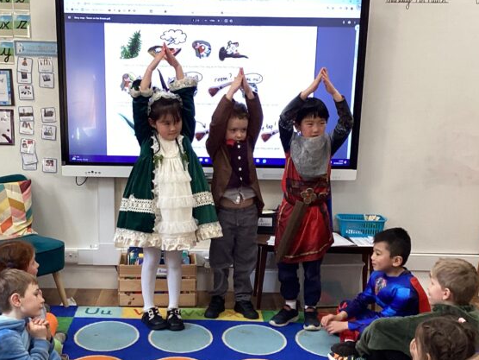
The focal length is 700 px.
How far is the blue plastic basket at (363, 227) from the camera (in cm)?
425.4
